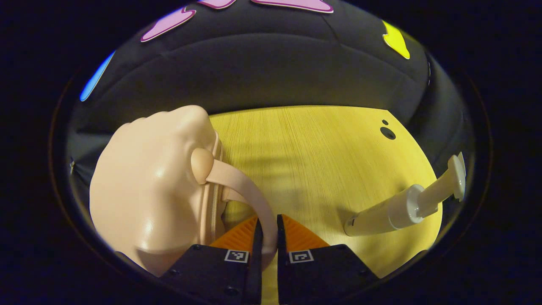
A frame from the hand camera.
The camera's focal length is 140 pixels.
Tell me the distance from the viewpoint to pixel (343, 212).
The camera is 182mm from pixel (343, 212).
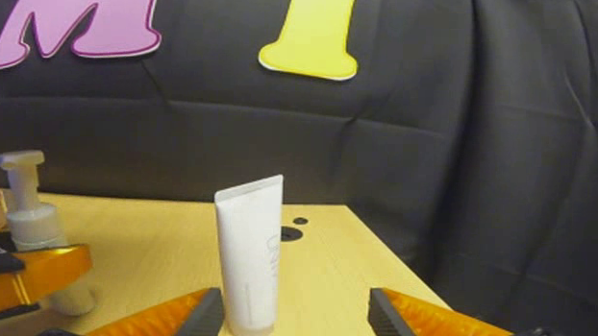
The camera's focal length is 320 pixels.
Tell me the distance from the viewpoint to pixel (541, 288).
The camera is 436mm from pixel (541, 288).
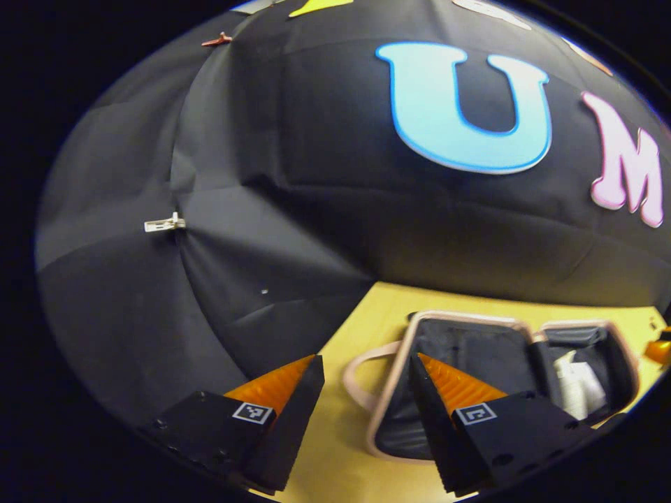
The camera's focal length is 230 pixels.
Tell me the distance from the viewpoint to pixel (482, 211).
The camera is 329mm from pixel (482, 211).
